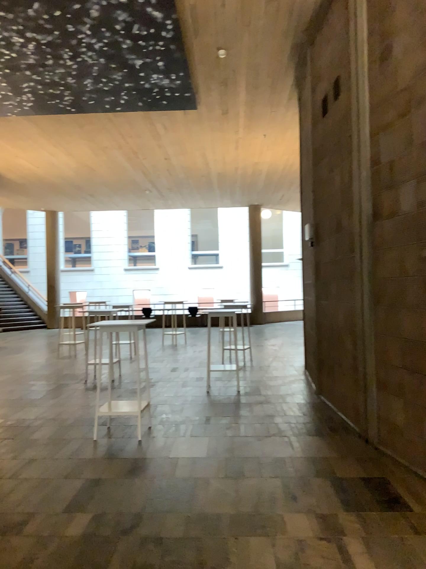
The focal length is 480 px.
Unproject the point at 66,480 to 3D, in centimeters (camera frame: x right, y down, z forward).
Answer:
(-117, 157, 378)

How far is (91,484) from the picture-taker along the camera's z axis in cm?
369

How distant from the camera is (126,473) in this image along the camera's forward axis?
388 centimetres

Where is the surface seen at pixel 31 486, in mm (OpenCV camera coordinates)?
(-1413, 1574, 3674)

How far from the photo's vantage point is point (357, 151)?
462 cm

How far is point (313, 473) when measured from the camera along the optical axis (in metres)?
3.82

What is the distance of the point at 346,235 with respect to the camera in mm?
4957

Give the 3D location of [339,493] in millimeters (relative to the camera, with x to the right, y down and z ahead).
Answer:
(911, 1525, 3447)

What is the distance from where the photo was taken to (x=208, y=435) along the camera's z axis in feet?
15.5

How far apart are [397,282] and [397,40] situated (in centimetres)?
199

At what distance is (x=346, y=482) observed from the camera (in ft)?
12.0

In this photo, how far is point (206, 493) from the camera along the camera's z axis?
137 inches

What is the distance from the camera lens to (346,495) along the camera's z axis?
3.41 m

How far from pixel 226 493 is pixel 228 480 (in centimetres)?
23
